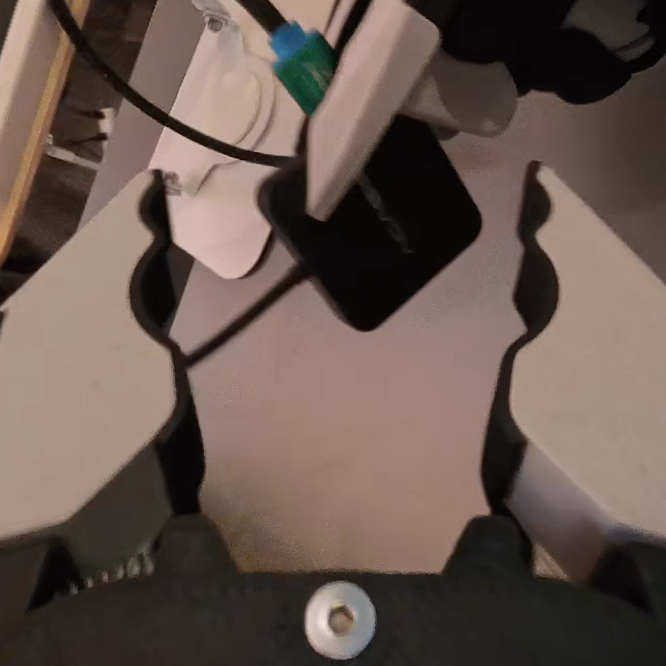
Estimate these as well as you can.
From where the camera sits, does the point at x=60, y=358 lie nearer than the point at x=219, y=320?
Yes
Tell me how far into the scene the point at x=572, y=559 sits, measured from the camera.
7.2 cm
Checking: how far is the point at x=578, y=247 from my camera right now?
9.9 cm
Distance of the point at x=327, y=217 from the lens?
16.7 cm
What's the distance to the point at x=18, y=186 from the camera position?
28.1 cm
